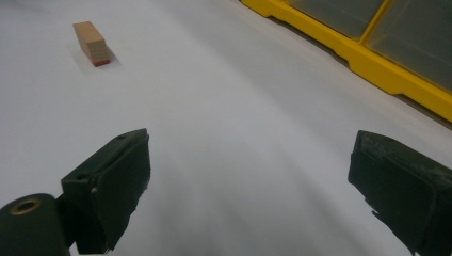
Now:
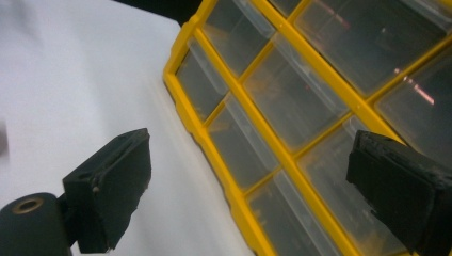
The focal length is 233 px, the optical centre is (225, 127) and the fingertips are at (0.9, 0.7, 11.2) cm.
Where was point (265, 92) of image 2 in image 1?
out of view
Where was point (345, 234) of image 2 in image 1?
out of view
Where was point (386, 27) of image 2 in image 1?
out of view
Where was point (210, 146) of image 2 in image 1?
[299, 14]
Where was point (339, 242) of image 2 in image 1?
out of view
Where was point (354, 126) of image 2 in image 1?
out of view
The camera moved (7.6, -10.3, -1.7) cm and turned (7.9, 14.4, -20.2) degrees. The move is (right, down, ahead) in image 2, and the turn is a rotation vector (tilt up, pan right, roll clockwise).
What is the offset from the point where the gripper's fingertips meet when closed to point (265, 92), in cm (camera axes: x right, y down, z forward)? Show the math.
In image 1: out of view, so can't triangulate
Depth by eye ≈ 28.6 cm
Right of the camera = (x − centre x) × depth / focal length = (265 − 225) × 28.6 / 233 = 4.9 cm
Down from the camera = (y − centre y) × depth / focal length = (92 − 127) × 28.6 / 233 = -4.3 cm
From the fingertips = (right, down, depth) − fingertips = (4.9, -4.3, 28.6) − (0.9, 0.7, 11.2) = (4.0, -5.0, 17.4) cm
Between the fingers? no
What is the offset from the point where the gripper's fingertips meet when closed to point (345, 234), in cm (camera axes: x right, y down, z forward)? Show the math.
In image 1: out of view, so can't triangulate
Depth by eye ≈ 22.9 cm
Right of the camera ≈ 12.0 cm
Down from the camera ≈ 10.6 cm
From the fingertips = (right, down, depth) − fingertips = (12.0, 10.6, 22.9) − (0.9, 0.7, 11.2) = (11.1, 9.9, 11.7) cm
Between the fingers? no
